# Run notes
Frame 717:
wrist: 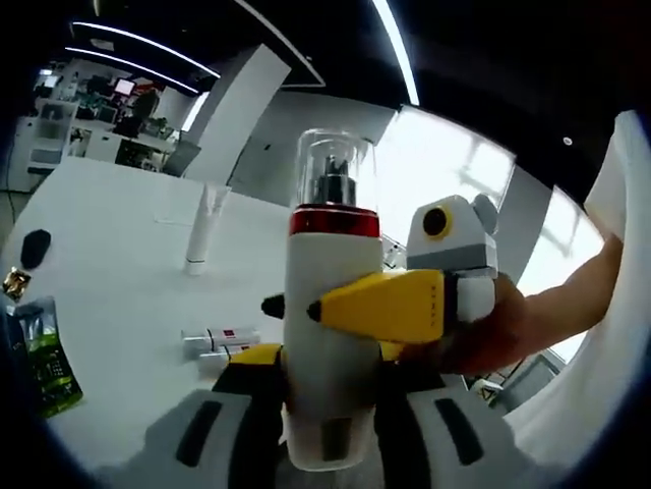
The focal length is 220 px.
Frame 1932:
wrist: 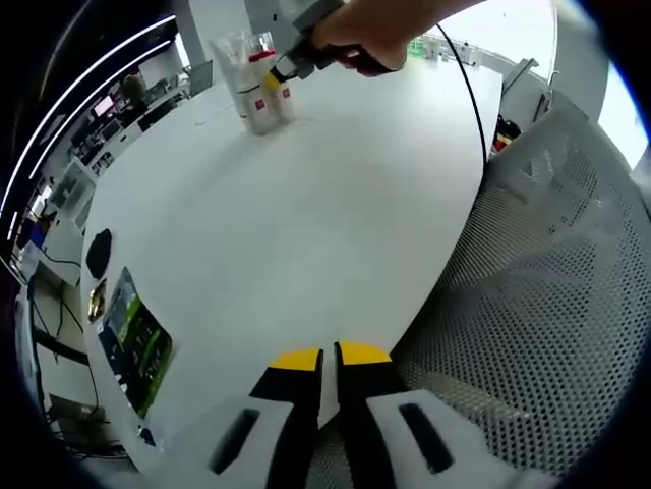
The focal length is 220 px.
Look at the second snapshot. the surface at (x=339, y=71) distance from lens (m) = 0.50
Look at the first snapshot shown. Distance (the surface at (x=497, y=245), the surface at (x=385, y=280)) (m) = 2.61
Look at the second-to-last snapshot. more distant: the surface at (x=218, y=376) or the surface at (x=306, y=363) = surface at (x=218, y=376)
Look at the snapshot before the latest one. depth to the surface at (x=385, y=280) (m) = 0.06
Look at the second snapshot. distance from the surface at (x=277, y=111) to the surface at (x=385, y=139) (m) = 0.17
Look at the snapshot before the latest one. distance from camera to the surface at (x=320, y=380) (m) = 0.07
